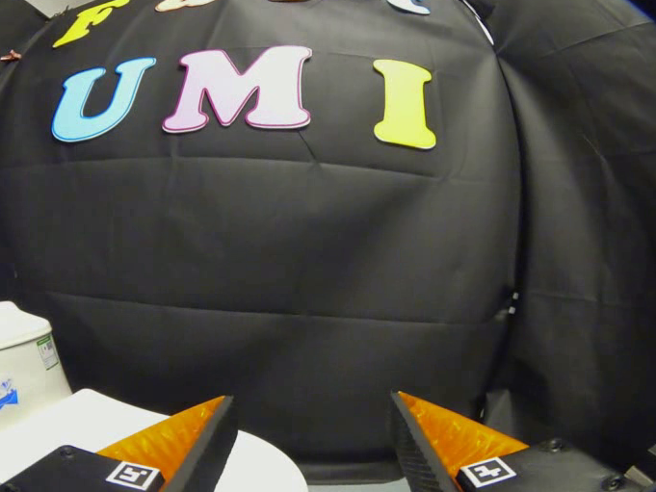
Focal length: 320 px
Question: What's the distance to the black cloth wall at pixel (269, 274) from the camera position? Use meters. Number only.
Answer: 0.67

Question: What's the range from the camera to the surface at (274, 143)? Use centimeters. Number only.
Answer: 69

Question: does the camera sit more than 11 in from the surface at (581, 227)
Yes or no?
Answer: Yes.

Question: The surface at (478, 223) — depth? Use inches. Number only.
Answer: 29

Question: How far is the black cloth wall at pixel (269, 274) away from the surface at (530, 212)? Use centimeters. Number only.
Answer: 69

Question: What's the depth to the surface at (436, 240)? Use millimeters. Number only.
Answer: 723

